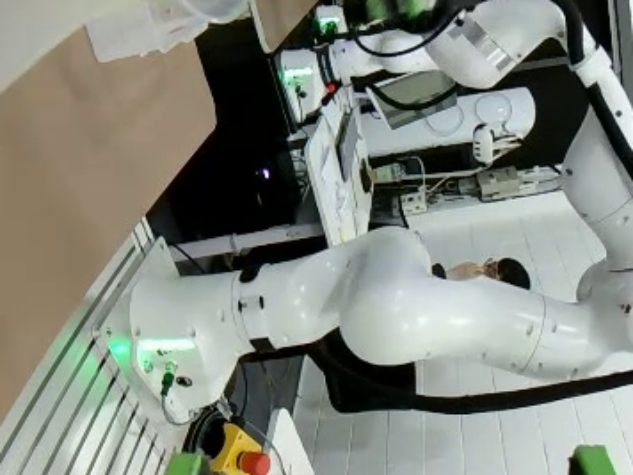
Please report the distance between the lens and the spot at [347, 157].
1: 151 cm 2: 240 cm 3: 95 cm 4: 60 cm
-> 2: 240 cm
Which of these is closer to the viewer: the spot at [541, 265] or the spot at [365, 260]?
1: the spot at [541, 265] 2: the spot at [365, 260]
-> 2: the spot at [365, 260]
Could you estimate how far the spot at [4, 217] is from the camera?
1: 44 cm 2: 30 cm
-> 1: 44 cm
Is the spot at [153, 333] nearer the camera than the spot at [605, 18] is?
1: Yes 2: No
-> 1: Yes
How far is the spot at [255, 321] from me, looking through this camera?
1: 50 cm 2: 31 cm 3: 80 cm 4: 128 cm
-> 3: 80 cm
